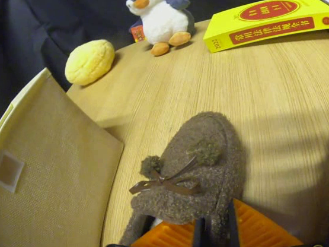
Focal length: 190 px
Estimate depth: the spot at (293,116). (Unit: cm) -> Depth: 18.9 cm.
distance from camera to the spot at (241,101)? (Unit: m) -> 0.243 m from the camera.
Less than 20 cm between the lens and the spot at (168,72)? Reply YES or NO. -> NO
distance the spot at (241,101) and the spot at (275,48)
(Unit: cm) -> Around 14.7 cm.
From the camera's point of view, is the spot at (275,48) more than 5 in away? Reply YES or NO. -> YES
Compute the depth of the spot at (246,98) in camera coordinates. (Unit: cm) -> 24.2 cm or so.
